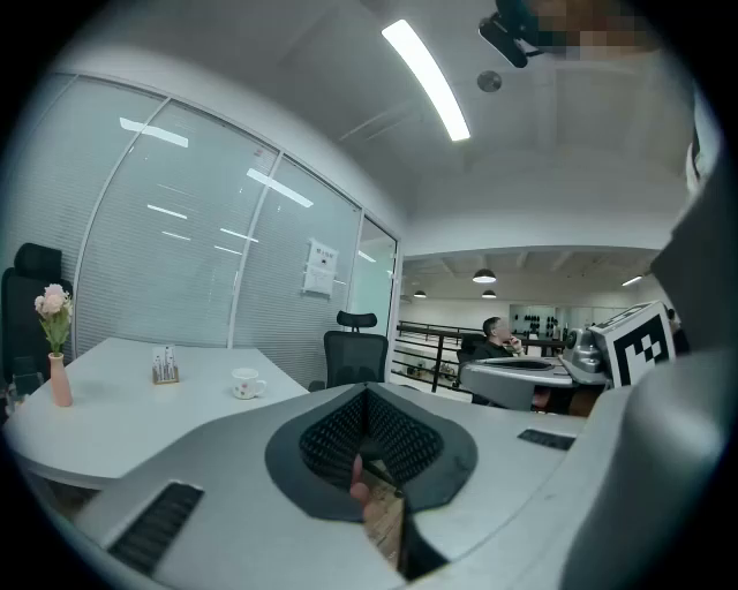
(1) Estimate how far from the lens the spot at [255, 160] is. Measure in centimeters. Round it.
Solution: Approximately 104 centimeters.
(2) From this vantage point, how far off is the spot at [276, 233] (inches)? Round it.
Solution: The depth is 50 inches.
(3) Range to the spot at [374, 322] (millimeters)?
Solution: The depth is 1526 millimeters.
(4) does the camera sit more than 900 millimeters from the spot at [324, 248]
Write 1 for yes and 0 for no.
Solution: 1
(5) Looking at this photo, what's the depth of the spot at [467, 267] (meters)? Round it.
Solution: 4.31 meters from the camera.
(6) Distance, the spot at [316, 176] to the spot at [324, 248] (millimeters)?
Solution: I get 752 millimeters.
